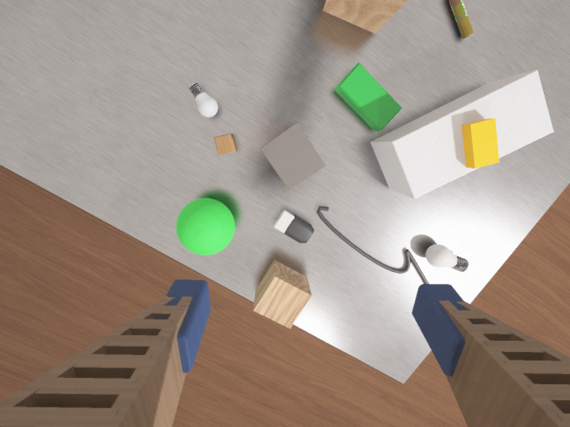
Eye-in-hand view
which is nearer, the plug located at (294,227) or the block located at (293,156)
Answer in a sentence.
Answer: Of the plug located at (294,227) and the block located at (293,156), the camera is closer to the block.
How far is the ball located at (205,226) from where the picture was taken? Answer in a sentence.
Answer: Along the camera's viewing axis, the ball located at (205,226) is 29 cm out.
The surface at (3,285) or the bulb located at (203,100), which one's closer? Answer in a sentence.
Answer: Between the bulb located at (203,100) and the surface at (3,285), the lens is nearest to the bulb located at (203,100).
Work out how far the block located at (293,156) is from the bulb located at (203,100). Answer in a sentence.
Answer: The straight-line distance between the block located at (293,156) and the bulb located at (203,100) is 11 cm.
Where along the depth axis is the surface at (4,292), counting from the camera? Answer in a sentence.
Answer: From the viewpoint of this photo, the surface at (4,292) is 123 cm away.
